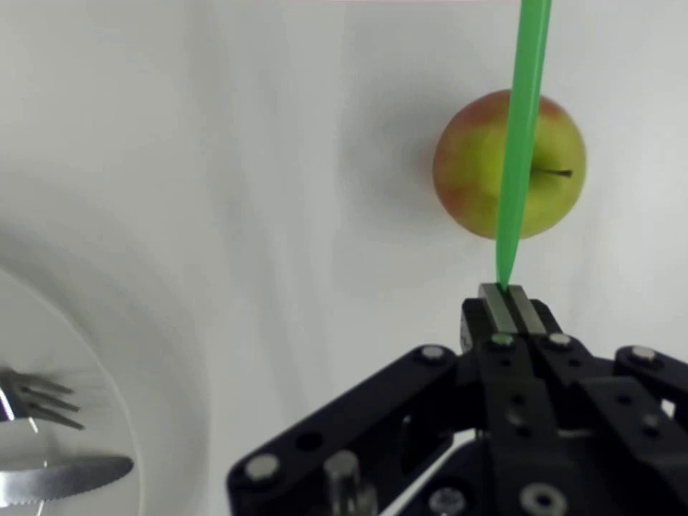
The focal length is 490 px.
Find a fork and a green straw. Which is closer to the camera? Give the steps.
Fork: pixel (3, 396), depth ≈ 22.4 cm
Green straw: pixel (522, 153), depth ≈ 15.7 cm
Depths: 15.7 < 22.4
Answer: green straw
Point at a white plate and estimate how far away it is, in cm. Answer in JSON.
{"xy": [16, 334], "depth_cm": 22.0}
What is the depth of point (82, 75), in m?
0.22
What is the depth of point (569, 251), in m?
0.29
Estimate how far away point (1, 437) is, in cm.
23.2
